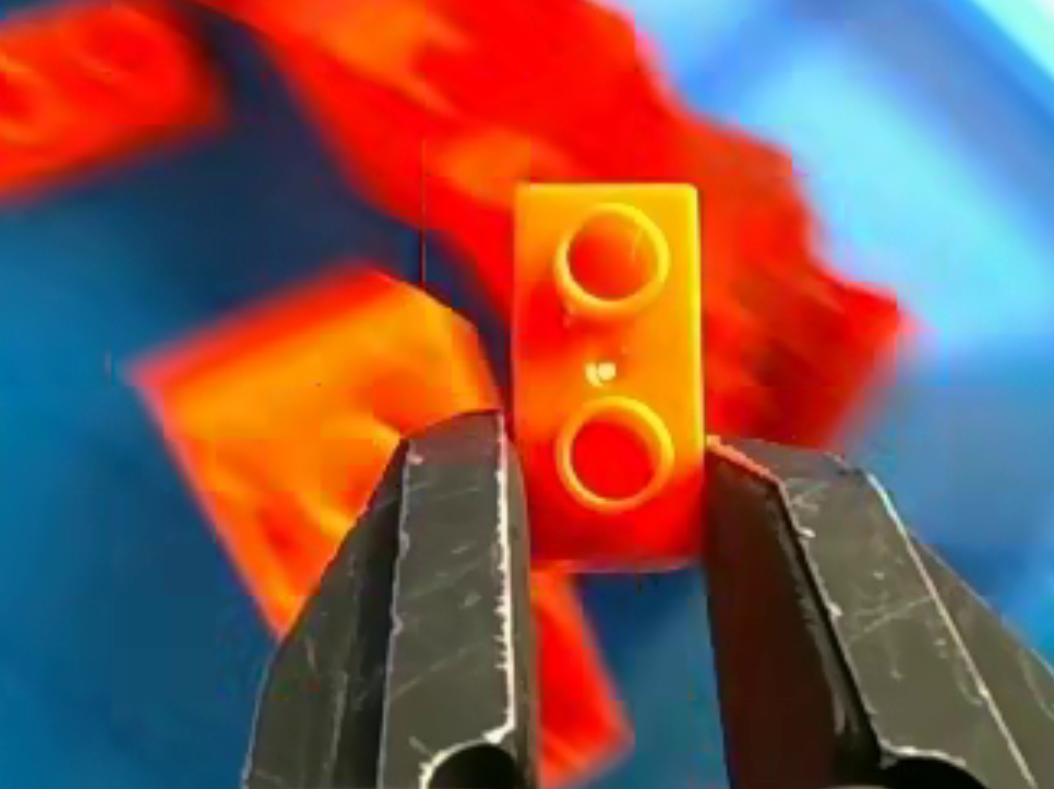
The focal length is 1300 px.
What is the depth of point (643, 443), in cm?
10.9
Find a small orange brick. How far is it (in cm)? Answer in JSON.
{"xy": [603, 348], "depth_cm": 11.0}
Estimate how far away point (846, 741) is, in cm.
6.8
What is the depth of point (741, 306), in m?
0.158
